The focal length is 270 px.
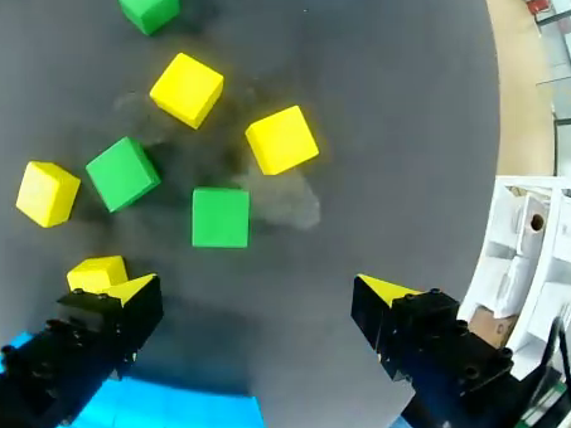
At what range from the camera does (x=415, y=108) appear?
7.23 inches

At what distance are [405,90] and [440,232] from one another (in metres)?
0.122

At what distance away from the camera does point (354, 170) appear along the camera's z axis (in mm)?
177

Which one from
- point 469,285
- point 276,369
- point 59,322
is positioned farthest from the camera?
point 469,285

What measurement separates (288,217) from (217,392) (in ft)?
0.510

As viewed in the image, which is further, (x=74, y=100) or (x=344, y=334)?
(x=344, y=334)

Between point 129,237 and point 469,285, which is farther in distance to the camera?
point 469,285

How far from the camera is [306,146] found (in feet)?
0.460

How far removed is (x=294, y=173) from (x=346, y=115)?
0.055 metres

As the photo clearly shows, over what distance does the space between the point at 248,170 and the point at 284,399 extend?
0.639ft

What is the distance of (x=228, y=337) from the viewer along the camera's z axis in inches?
6.79

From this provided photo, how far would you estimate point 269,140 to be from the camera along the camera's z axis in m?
0.136

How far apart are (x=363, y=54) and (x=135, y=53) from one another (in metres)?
0.165

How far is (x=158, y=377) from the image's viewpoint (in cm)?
16.5

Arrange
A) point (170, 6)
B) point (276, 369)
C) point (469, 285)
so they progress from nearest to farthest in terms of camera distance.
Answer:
point (170, 6)
point (276, 369)
point (469, 285)

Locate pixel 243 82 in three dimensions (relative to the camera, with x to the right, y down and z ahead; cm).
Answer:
(-2.6, -8.3, 15.3)

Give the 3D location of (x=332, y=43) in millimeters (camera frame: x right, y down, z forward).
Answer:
(36, -122, 162)

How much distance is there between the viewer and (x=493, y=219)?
224mm

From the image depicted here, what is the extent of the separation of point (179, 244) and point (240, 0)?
176 millimetres

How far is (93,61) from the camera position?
12.5 centimetres

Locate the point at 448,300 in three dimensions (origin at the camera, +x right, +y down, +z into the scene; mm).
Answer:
(52, 29, 71)

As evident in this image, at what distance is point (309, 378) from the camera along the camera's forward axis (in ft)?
0.635

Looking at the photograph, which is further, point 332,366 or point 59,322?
point 332,366
